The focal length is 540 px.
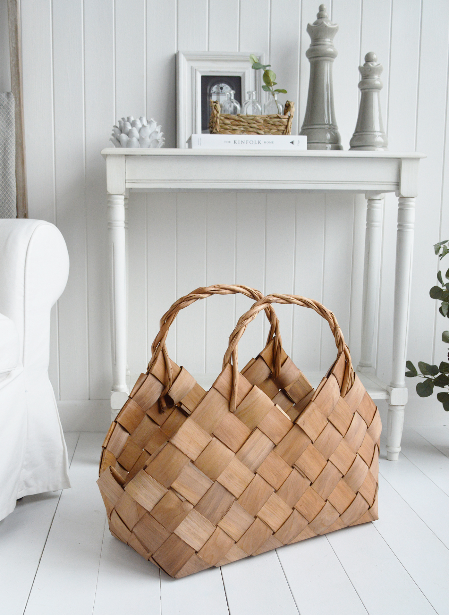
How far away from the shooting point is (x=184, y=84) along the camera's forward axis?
145 centimetres

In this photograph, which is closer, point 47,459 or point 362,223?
point 47,459

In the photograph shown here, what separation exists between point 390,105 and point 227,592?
1315 mm

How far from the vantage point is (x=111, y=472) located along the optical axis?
87 centimetres

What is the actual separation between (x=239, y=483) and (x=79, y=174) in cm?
101

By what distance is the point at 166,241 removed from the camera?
5.03 ft

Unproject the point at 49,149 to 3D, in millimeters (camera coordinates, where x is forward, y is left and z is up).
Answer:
(1468, 477, 433)

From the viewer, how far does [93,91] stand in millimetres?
1458

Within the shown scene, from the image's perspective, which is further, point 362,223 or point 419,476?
point 362,223

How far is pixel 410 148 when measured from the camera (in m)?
1.54

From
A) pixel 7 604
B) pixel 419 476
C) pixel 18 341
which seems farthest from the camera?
pixel 419 476

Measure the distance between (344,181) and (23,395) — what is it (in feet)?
2.72

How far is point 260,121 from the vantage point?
4.16 ft

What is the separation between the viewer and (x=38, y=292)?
3.44ft

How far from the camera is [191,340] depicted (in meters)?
1.57

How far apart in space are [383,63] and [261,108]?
43 centimetres

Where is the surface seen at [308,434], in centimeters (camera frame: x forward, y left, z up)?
(88, -14, -21)

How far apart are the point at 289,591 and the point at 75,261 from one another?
1.03m

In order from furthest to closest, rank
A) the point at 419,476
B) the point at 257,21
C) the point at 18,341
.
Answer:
the point at 257,21, the point at 419,476, the point at 18,341

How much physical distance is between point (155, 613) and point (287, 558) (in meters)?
0.24

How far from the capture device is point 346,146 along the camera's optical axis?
5.01 feet

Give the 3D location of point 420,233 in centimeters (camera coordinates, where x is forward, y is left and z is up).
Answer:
(158, -58, 22)

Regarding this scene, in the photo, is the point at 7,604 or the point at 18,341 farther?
the point at 18,341
